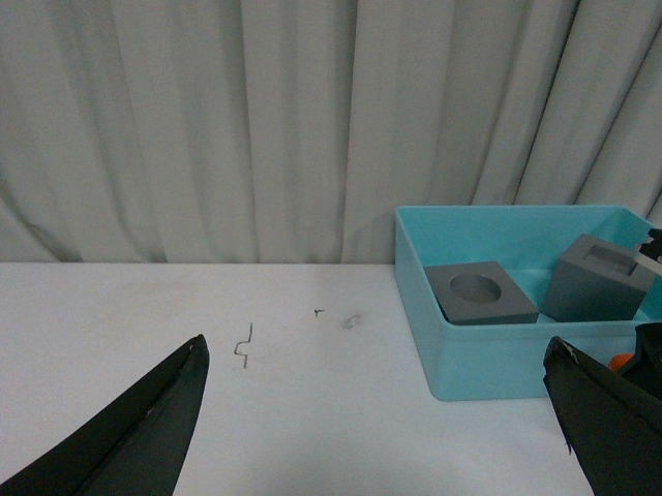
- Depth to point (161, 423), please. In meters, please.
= 0.078
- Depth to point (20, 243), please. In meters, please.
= 0.572
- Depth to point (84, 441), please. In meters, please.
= 0.066
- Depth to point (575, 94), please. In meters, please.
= 0.461
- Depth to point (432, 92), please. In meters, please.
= 0.455
